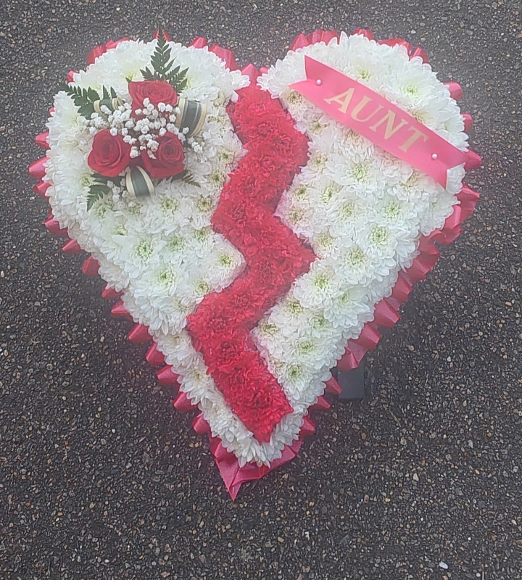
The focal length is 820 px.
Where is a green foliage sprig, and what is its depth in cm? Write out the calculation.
Position in the image: (165, 66)
Endpoints: (158, 31), (178, 92)
Size in the image = sqrt((178 - 158)^2 + (92 - 31)^2) = 64 px
Actual size: about 7.1 cm
Distance from the camera = focal length * actual size / size in the image = 820 * 7.1 / 64 = 91.0 cm
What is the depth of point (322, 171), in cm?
92.7
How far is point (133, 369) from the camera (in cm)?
111.2
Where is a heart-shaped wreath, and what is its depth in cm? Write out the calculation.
Position in the image: (258, 214)
Endpoints: (175, 403), (334, 33)
Size in the image = sqrt((334 - 175)^2 + (403 - 33)^2) = 403 px
Actual size: about 45.1 cm
Distance from the camera = focal length * actual size / size in the image = 820 * 45.1 / 403 = 91.8 cm
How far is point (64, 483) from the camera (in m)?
1.088
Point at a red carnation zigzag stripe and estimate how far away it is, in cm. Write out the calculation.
Position in the image: (259, 256)
Endpoints: (254, 70), (257, 438)
Size in the image = sqrt((257 - 254)^2 + (438 - 70)^2) = 368 px
Actual size: about 41.2 cm
Distance from the camera = focal length * actual size / size in the image = 820 * 41.2 / 368 = 91.8 cm
